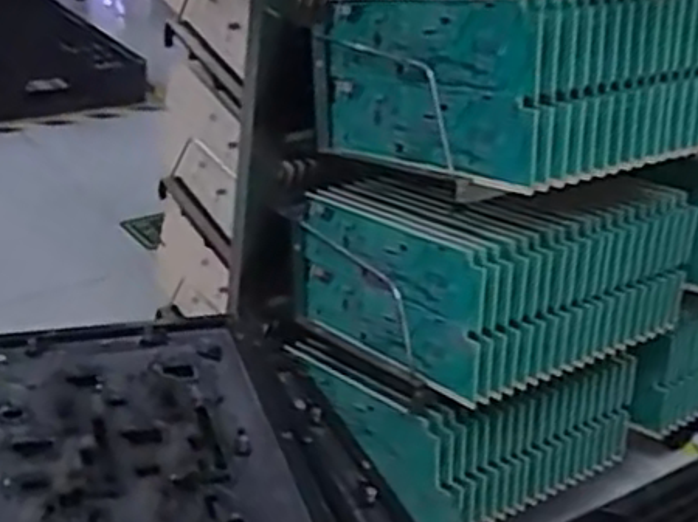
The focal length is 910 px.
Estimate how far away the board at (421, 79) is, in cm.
87.7
